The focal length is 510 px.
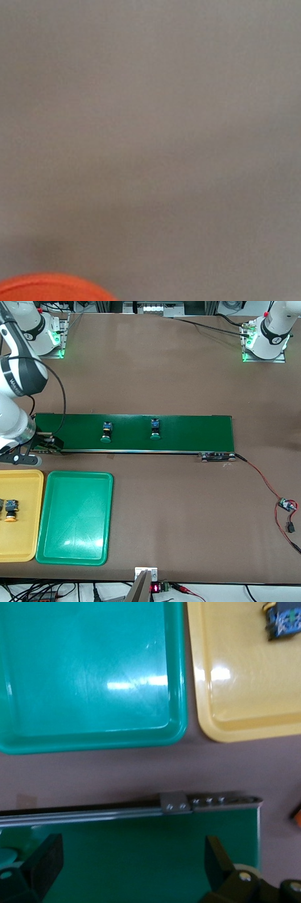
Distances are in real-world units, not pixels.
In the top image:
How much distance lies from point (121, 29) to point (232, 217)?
7.3cm

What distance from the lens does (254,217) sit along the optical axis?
0.174m

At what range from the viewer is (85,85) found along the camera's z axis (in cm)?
14.3

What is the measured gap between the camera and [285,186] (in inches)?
6.72

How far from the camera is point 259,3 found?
0.468 feet

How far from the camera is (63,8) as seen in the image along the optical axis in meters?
0.133

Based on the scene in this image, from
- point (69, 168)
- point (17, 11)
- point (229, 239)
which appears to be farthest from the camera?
point (229, 239)

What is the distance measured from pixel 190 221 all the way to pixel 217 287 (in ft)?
0.105

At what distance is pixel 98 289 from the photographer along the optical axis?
0.407 feet

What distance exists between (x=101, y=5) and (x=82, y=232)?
2.80 inches

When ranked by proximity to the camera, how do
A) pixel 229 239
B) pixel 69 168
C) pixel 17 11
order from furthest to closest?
1. pixel 229 239
2. pixel 69 168
3. pixel 17 11

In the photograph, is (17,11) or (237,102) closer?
(17,11)

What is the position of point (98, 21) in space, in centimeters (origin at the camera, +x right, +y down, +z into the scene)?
(-1.4, -3.3, 13.6)

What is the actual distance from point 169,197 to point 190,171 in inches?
0.44

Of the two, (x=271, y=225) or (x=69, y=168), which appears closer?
(x=69, y=168)

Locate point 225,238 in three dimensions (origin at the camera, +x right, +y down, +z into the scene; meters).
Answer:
(0.025, 0.030, 0.176)

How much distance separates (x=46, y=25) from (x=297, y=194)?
96mm

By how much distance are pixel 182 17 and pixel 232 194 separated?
5.9 cm

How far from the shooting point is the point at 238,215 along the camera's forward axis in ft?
0.566

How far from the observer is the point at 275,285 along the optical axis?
0.190 metres

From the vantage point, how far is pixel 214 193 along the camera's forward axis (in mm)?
167

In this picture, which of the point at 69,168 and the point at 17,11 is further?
the point at 69,168

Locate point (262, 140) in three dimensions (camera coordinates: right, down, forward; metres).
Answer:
(0.033, -0.003, 0.161)
